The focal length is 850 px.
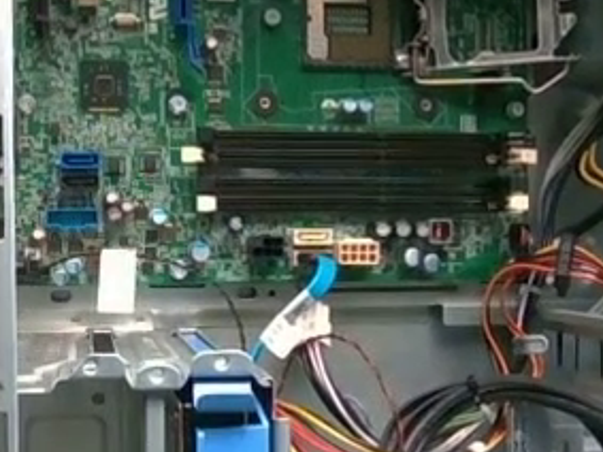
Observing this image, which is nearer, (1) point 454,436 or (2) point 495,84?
(1) point 454,436

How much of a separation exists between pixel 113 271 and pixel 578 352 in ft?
0.648

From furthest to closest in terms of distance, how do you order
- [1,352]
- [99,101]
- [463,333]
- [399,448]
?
[463,333]
[99,101]
[399,448]
[1,352]

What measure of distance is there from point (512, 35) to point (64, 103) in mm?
203

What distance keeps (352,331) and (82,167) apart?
0.146 meters

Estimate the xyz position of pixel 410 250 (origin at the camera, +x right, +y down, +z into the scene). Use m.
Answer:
(0.047, 0.011, 0.385)

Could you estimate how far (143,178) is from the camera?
0.363m

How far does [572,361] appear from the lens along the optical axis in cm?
37.2

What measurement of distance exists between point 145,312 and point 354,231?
100mm

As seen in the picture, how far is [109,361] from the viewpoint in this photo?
0.733 feet

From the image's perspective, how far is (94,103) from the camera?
358 millimetres

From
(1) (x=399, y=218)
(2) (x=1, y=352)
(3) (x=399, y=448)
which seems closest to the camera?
(2) (x=1, y=352)

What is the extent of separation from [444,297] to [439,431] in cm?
7.1

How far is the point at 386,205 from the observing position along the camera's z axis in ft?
1.264

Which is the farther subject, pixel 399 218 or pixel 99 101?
pixel 399 218

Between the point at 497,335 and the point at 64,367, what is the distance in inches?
9.18

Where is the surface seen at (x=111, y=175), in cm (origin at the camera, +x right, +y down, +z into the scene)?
(-8.2, -2.2, 35.9)

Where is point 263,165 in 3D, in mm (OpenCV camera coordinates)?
(-17, -26, 370)

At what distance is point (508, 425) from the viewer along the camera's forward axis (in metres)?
0.361

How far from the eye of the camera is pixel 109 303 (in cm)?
29.9

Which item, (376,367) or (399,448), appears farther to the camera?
(376,367)

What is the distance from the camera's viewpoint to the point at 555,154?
418 mm

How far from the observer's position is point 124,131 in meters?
0.362
